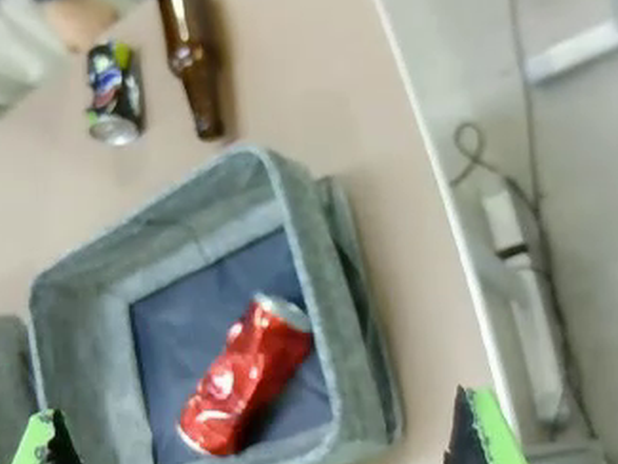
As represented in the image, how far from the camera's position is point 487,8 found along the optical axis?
1497 millimetres

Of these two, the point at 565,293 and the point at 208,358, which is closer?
the point at 208,358

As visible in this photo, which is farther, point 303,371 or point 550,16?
point 550,16

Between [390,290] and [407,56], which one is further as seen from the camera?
[407,56]

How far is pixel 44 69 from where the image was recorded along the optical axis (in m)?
0.988

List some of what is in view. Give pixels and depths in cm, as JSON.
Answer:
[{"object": "CAN basket", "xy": [362, 326], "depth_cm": 48.6}]

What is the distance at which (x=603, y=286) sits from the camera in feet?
4.061

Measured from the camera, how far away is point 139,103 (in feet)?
2.320

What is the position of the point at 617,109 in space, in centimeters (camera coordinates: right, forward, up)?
(62.4, 129.2, 24.7)

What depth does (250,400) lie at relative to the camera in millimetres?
495

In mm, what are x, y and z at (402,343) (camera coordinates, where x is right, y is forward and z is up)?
(68, 494, -80)

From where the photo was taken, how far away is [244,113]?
2.069ft

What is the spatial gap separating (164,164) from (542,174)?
921 millimetres

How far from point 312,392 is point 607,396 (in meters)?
0.886

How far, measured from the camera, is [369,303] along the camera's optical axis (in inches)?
19.62

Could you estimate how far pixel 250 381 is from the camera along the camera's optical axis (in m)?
0.495

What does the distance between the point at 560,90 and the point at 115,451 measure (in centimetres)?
115.7

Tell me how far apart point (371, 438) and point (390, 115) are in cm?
25.3
